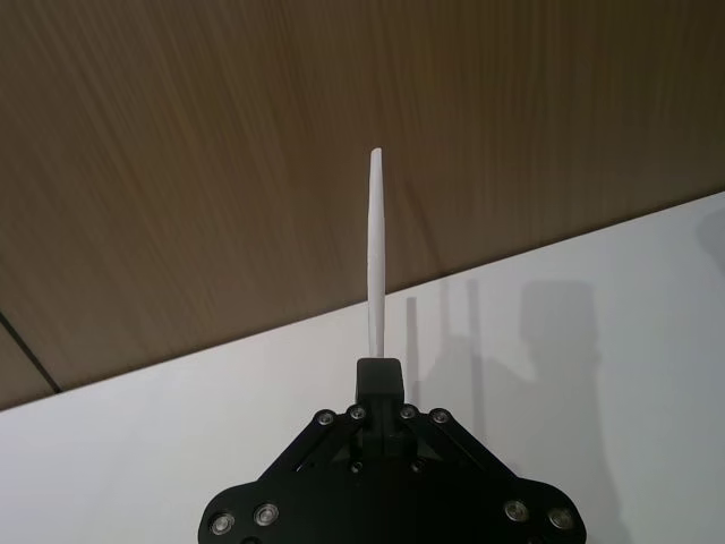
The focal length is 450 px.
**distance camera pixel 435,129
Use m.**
About 0.347 m

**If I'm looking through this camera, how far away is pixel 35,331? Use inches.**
About 13.6 in

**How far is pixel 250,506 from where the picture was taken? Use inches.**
About 4.2 in

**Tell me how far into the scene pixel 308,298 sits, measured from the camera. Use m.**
About 0.392 m

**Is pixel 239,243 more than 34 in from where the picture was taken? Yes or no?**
No

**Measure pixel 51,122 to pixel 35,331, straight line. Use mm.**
About 166 mm

